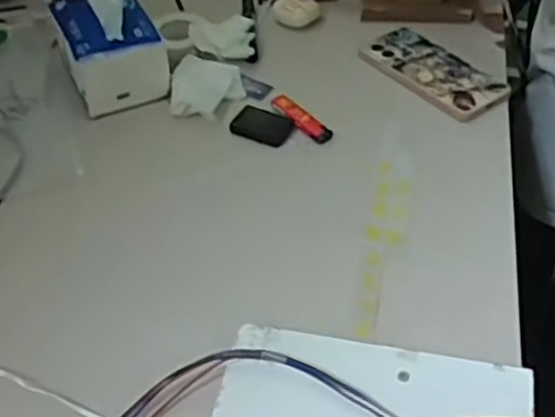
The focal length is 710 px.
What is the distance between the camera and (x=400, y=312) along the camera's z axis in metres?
0.559

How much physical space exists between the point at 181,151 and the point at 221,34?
0.183m

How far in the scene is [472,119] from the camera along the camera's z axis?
0.710m

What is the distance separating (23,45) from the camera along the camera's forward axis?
0.829 meters

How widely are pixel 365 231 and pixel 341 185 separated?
0.176 feet

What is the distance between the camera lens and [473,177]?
640 mm

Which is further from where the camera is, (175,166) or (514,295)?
(175,166)

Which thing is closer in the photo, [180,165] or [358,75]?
[180,165]

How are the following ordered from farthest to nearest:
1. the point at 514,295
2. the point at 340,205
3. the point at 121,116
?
the point at 121,116
the point at 340,205
the point at 514,295

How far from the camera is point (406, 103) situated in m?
0.733

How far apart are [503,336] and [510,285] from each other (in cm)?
4.6

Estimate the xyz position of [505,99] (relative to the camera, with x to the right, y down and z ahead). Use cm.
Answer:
(23.5, -11.2, 72.9)

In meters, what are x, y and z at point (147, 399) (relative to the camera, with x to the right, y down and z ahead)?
(-0.090, 0.131, 0.488)

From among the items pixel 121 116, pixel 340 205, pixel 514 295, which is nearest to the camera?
pixel 514 295

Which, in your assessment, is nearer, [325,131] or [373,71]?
[325,131]

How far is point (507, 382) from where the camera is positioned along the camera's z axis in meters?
0.492

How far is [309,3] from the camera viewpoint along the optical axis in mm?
861

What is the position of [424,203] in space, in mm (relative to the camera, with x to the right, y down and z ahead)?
(129, -4, 621)

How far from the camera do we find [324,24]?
85.1 cm

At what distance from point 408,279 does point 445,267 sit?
0.036m

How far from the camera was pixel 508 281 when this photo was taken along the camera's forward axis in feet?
1.914

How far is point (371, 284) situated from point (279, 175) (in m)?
0.153

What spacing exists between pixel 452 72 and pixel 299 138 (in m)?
0.194
